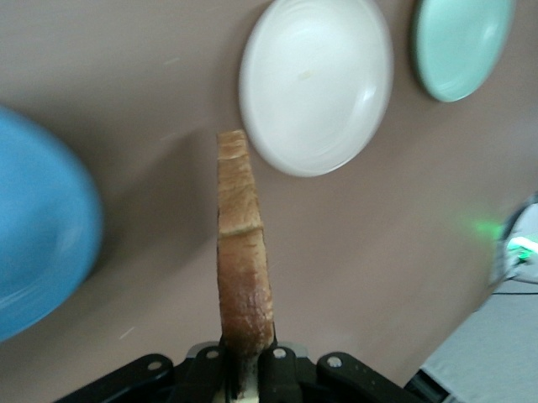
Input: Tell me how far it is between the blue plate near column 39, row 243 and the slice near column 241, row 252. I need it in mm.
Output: It's about 244 mm.
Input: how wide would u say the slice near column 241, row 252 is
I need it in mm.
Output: 18 mm
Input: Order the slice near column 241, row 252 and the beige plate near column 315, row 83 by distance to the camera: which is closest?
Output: That's the slice.
